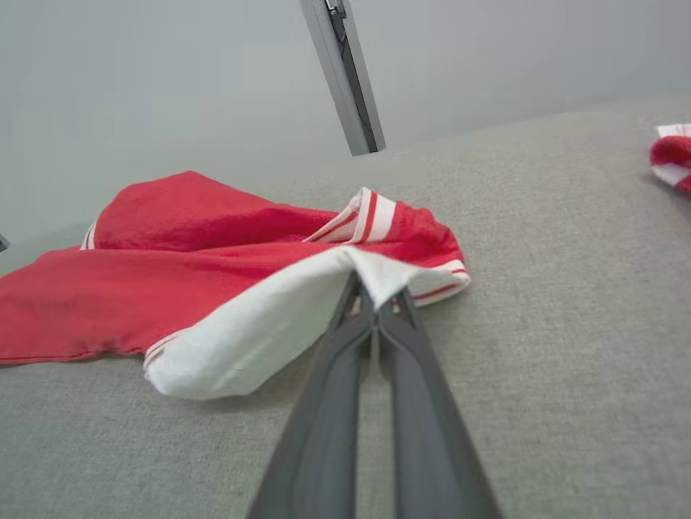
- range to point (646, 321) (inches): 5.3
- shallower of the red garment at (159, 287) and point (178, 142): red garment at (159, 287)
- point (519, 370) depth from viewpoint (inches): 5.5
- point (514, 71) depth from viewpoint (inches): 21.8
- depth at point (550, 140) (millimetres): 277
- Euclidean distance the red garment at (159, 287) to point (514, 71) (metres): 0.610
